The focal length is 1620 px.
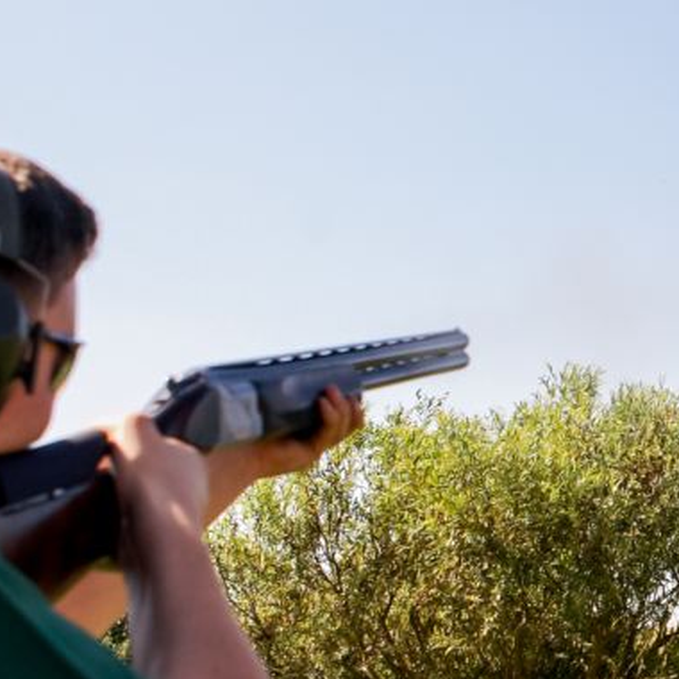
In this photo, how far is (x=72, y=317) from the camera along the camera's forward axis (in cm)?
219

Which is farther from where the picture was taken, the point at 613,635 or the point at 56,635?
the point at 613,635

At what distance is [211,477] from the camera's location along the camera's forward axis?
2668mm

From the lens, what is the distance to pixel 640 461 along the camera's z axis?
56.8 ft

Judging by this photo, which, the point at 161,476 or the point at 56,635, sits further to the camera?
the point at 161,476

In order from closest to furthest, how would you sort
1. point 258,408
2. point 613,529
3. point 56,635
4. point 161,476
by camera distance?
point 56,635 → point 161,476 → point 258,408 → point 613,529

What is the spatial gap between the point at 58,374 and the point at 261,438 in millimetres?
694

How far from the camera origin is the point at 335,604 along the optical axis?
17623 mm

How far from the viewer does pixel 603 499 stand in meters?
16.9

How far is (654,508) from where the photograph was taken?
17.0 meters

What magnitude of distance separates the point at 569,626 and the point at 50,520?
602 inches

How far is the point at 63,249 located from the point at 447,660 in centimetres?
1601

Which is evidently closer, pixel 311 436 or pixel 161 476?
pixel 161 476

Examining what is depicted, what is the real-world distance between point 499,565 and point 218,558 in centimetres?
338

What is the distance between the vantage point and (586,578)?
55.0ft

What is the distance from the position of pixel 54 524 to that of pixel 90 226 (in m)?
0.40

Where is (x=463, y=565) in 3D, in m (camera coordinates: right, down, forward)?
(1.31, 2.40, 17.13)

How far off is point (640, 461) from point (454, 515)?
85.0 inches

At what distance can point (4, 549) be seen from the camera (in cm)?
203

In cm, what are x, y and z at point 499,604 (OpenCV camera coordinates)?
(169, 281, 1708)

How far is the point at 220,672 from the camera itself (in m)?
1.65

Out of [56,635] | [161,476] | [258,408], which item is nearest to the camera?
[56,635]

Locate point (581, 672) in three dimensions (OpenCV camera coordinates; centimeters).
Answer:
(262, 361, 1742)
